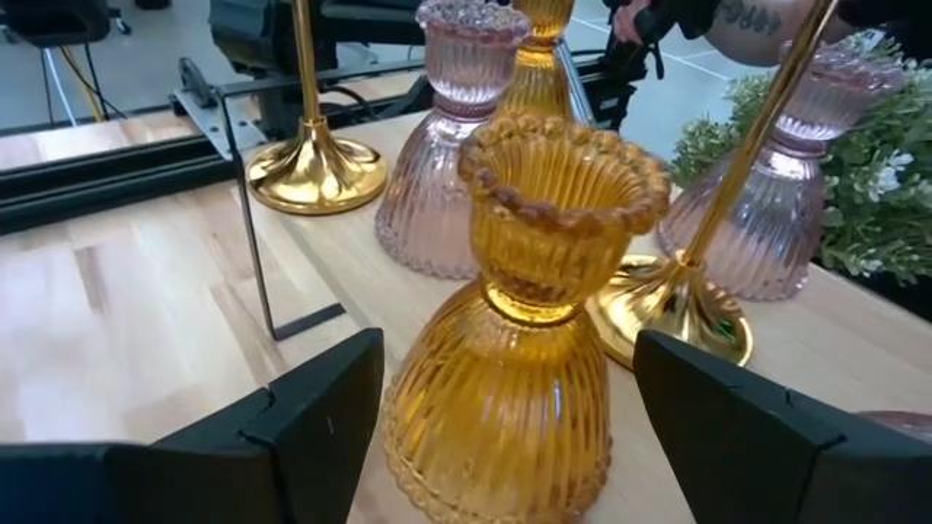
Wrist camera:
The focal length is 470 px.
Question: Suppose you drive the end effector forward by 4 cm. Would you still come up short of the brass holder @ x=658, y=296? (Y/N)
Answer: Y

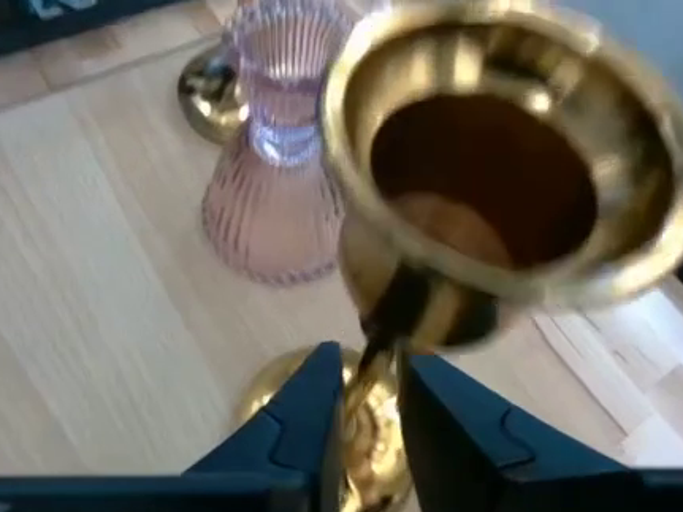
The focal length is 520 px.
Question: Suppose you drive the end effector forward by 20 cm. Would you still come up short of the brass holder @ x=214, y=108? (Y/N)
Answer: N

